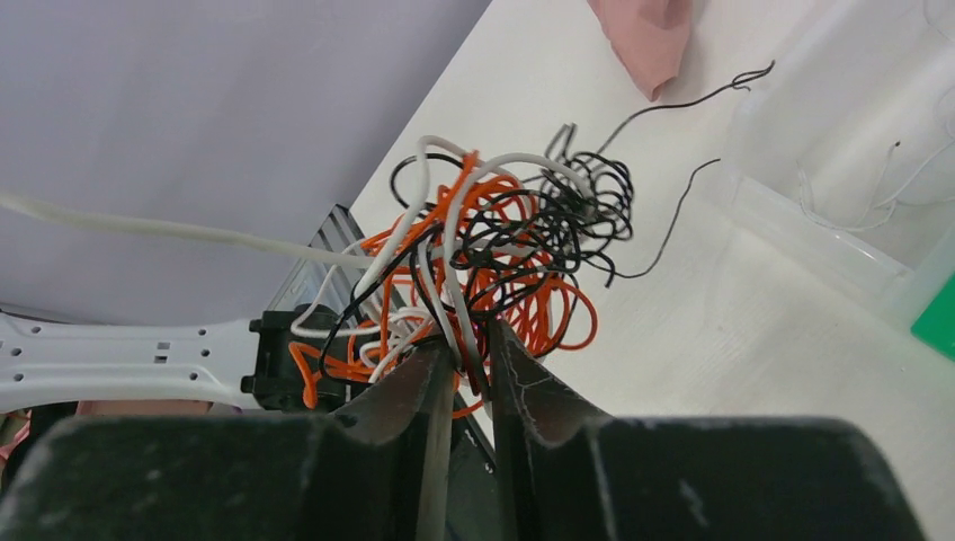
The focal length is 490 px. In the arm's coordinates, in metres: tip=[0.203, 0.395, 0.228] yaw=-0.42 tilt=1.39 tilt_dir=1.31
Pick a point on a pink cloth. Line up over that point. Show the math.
Pink cloth: pixel (644, 25)
Going straight down, the gripper lands at: (701, 415)
Offset right in the picture ≈ 0.030 m, after correcting for the viewing angle (in raw pixels, the point is left of the landing spot)
Offset up in the picture ≈ 0.272 m
Picture right, in the arm's axes = (cos(yaw), sin(yaw)) = (cos(-0.42), sin(-0.42)) = (0.913, -0.408)
Picture up, in the arm's axes = (-sin(yaw), cos(yaw)) = (0.408, 0.913)
Move = offset right × picture right + offset up × picture up = 0.030 × (0.913, -0.408) + 0.272 × (0.408, 0.913) = (0.138, 0.236) m
Target = tip + move = (0.203, 0.395) + (0.138, 0.236) = (0.341, 0.631) m
Length of the move = √(0.138² + 0.236²) = 0.273 m
Lined up already (within 0.02 m)? 0.273 ≥ 0.02, so no
